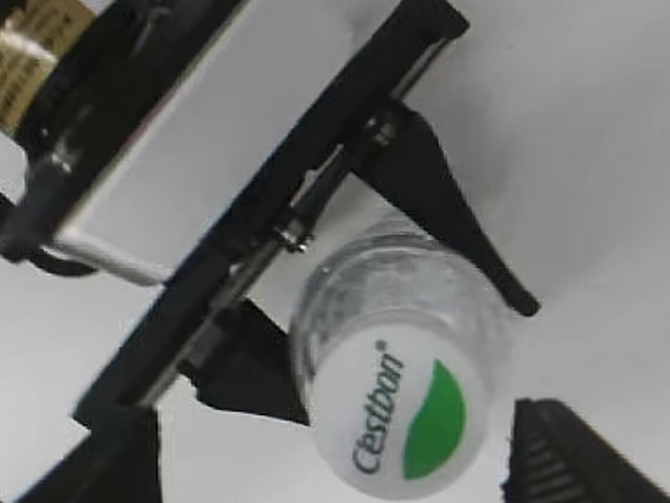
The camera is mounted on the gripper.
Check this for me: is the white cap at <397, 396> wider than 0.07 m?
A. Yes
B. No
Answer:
B
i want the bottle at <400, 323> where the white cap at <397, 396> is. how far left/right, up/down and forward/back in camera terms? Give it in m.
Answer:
Left by 0.001 m, down by 0.012 m and back by 0.002 m.
